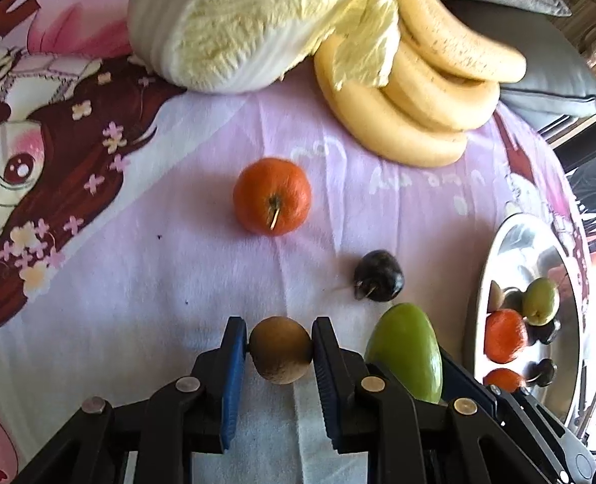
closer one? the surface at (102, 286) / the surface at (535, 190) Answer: the surface at (102, 286)
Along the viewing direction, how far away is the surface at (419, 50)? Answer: 160 millimeters
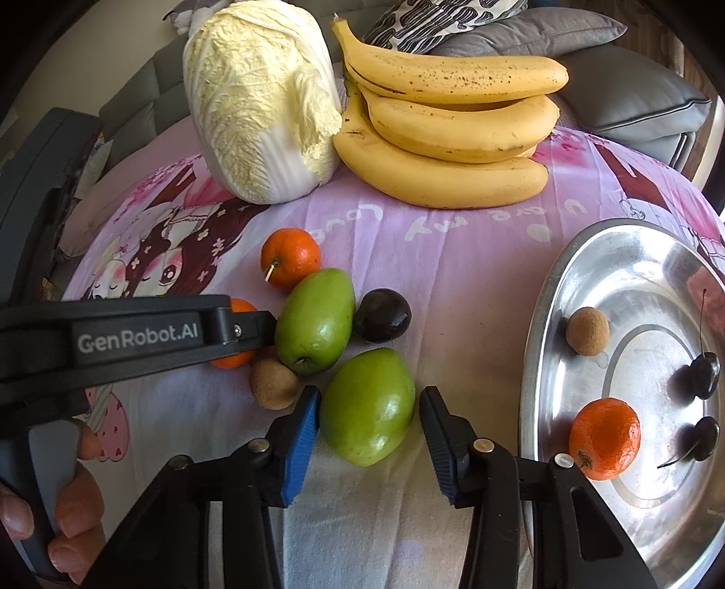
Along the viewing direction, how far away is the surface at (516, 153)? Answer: 153 millimeters
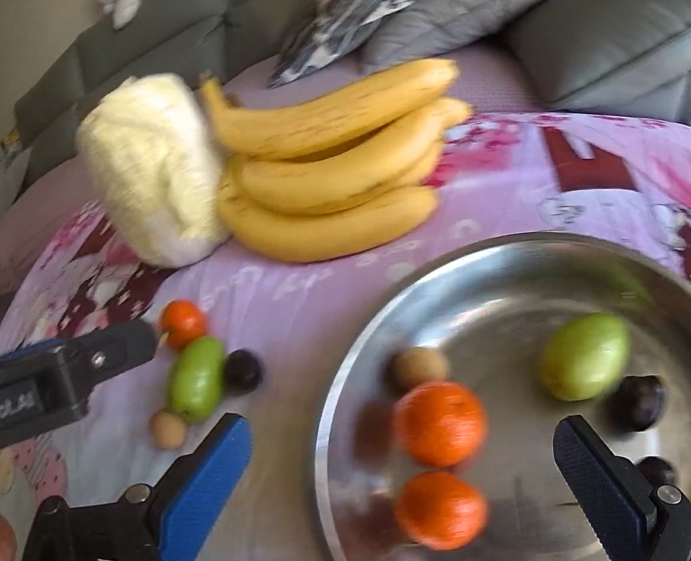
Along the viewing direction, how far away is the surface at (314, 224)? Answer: 261 millimeters
